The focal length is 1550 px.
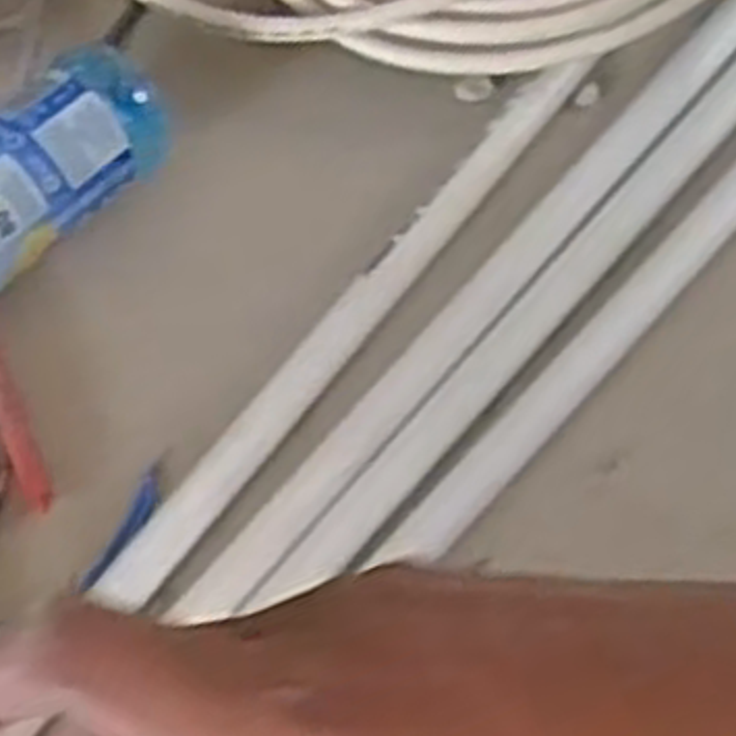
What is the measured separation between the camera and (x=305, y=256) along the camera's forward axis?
657mm

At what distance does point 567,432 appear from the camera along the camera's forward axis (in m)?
0.65

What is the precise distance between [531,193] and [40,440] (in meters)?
0.24

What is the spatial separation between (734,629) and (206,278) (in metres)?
0.43

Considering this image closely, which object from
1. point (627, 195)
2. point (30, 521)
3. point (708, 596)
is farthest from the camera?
point (627, 195)

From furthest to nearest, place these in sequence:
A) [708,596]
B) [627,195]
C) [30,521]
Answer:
[627,195]
[30,521]
[708,596]

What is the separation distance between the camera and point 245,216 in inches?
26.14

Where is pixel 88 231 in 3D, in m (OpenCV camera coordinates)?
(-0.122, -0.059, 0.666)

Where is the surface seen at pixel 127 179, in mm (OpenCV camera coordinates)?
(-103, -80, 655)

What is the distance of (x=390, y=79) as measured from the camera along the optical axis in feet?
2.34

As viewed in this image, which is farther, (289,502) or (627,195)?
(627,195)

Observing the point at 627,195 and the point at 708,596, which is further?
the point at 627,195

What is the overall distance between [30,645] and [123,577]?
0.37 m

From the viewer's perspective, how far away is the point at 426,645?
0.24m

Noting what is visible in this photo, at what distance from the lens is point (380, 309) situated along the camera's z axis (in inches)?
25.62

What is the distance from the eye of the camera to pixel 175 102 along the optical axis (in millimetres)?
697

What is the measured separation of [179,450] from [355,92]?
0.632 feet

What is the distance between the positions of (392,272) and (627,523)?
14.3 cm

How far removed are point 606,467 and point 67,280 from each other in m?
0.24

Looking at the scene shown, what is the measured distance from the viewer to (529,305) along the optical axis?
0.65m

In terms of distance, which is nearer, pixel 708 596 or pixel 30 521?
pixel 708 596

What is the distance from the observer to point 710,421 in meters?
0.66

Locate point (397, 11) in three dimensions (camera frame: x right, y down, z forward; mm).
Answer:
(12, -156, 676)
